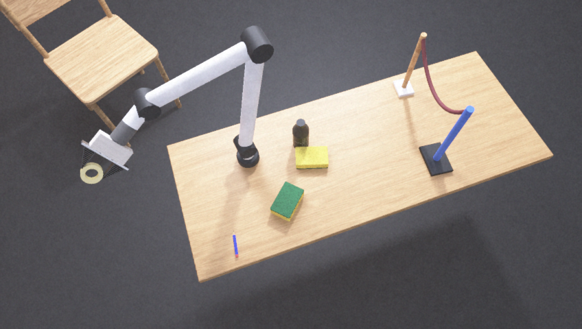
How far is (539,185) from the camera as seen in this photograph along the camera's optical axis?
2.046 m

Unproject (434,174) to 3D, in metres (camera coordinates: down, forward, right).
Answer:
(0.034, 1.305, 0.489)

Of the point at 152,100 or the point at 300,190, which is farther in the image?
the point at 300,190

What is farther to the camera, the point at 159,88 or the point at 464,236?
the point at 464,236

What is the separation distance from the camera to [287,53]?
2492 millimetres

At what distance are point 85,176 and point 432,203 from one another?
1642 millimetres

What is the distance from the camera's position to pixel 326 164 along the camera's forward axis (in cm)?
131.5

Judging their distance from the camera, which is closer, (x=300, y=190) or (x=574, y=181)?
(x=300, y=190)

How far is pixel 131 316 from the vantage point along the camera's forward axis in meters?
1.808

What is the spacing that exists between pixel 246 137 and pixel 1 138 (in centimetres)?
189.5

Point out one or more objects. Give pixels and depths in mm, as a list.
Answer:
- bottle [300, 133]: 1278 mm
- sponge [311, 157]: 1325 mm

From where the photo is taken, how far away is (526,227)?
1948 millimetres

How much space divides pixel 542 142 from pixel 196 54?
2.001 m

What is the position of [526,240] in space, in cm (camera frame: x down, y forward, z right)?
(38.2, 191.7, 117.8)

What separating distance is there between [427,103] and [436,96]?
0.733 ft

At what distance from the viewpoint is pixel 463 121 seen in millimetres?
1100

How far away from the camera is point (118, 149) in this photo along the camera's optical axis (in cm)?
102.1

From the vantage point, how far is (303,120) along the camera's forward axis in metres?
1.260
